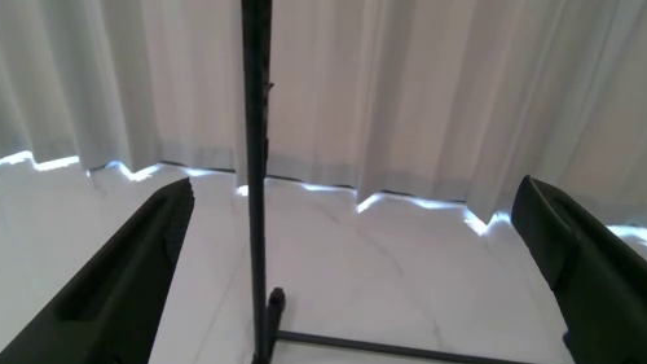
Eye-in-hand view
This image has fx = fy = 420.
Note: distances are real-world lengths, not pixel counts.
Give me the direct distance from pixel column 484, row 334 to pixel column 307, row 42. 3.0 ft
Which of the two, pixel column 401, row 64 or pixel column 484, row 334, is further from the camera? pixel column 401, row 64
So how far away from us is pixel column 601, row 57 in this picture? 3.6 ft
Let me know the depth of pixel column 621, row 201. 4.4 ft
Pixel column 579, row 86 is how far from the camera? 3.8 ft
What is the depth value of pixel column 307, row 42? 4.1 ft
